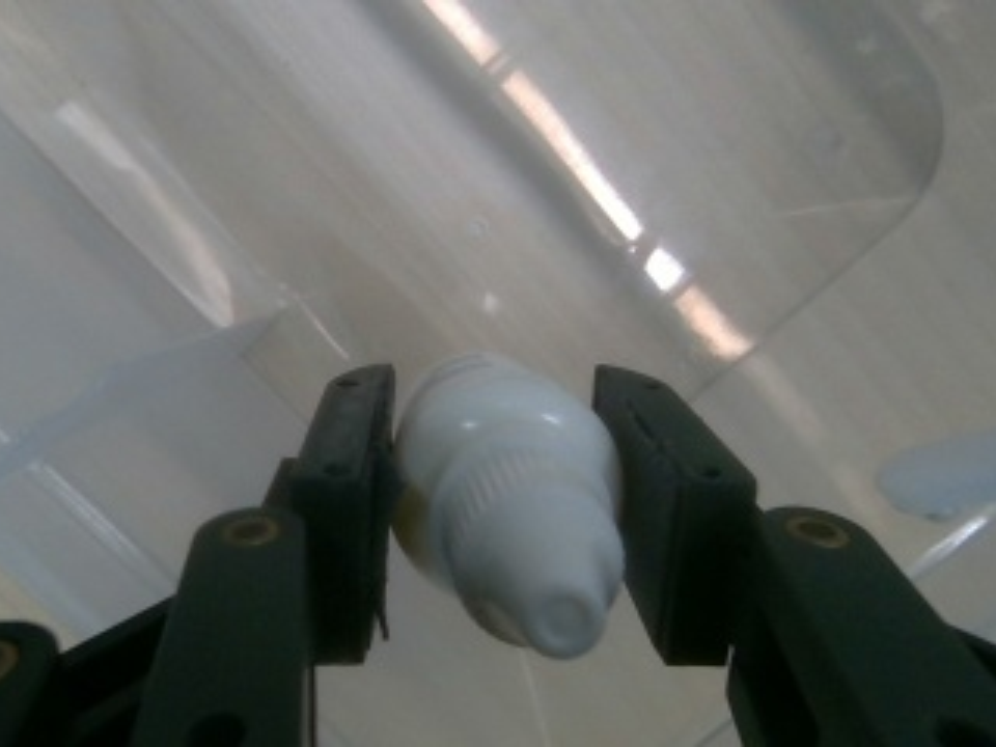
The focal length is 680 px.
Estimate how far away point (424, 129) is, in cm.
17.3
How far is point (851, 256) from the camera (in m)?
0.181
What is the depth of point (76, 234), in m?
0.177
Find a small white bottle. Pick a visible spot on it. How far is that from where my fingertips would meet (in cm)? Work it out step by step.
Where the fingertips would meet: pixel (481, 412), depth ≈ 11.2 cm
Small white bottle: pixel (508, 518), depth ≈ 7.4 cm
Ahead = object depth - fingertip depth = 7.4 - 11.2 = -3.8 cm
Right of the fingertips ≈ 0.0 cm
Down from the fingertips ≈ 0.9 cm
Total distance = √(ahead² + right² + down²) = √((-3.8)² + 0.0² + 0.9²) = 3.9 cm
